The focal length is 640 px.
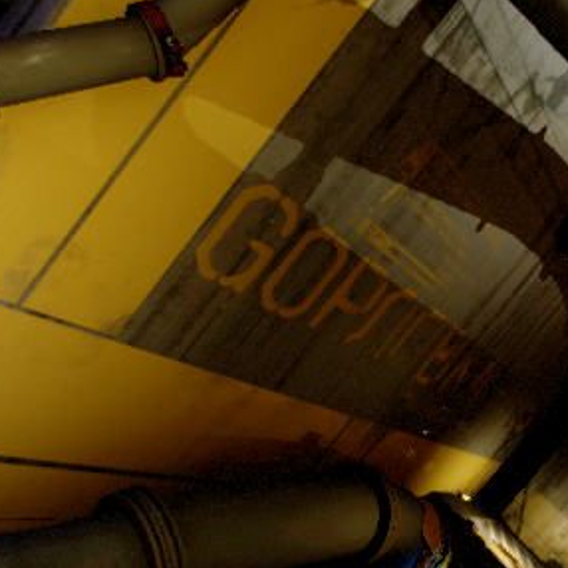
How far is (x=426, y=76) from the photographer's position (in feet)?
15.2

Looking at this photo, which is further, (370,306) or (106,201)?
(370,306)

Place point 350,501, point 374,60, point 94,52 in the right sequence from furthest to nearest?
point 350,501
point 374,60
point 94,52

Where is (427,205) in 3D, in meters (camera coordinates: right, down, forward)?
(1.26, -0.66, 5.42)

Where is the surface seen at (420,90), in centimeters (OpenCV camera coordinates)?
(101, -139, 466)

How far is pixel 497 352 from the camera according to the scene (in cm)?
774

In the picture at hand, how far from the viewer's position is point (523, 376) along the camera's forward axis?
8655 mm

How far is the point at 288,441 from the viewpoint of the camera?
246 inches

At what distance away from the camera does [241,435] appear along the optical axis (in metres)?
5.77

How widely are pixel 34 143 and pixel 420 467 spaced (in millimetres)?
6535

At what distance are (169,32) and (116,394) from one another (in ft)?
8.42

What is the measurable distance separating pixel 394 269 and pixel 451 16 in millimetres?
2096

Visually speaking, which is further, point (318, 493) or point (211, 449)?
point (211, 449)

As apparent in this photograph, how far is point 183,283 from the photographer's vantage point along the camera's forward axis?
14.8 feet

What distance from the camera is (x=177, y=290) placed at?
451 centimetres

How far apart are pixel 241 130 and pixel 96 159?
0.85m

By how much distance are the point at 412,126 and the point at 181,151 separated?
180 centimetres

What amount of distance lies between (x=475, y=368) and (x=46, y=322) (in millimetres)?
5209

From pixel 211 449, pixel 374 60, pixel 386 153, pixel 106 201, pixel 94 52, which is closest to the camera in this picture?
pixel 94 52

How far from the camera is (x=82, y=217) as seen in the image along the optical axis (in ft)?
12.8

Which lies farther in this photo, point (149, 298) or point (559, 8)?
point (149, 298)

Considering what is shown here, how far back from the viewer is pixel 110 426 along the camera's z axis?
4861 millimetres

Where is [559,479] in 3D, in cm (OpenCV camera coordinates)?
(462, 331, 980)
